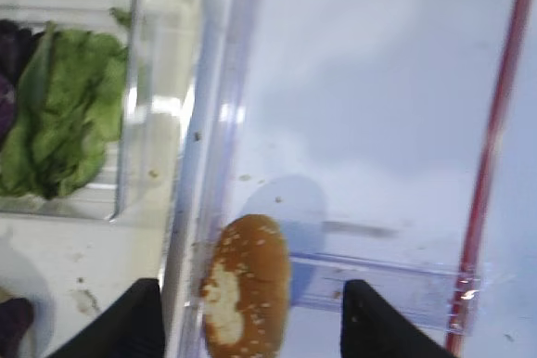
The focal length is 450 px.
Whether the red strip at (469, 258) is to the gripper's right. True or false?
True.
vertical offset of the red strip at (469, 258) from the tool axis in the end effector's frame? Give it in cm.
7.5 cm down.
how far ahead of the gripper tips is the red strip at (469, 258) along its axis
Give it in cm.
15.6 cm.
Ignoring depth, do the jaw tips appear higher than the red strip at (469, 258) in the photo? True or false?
False.
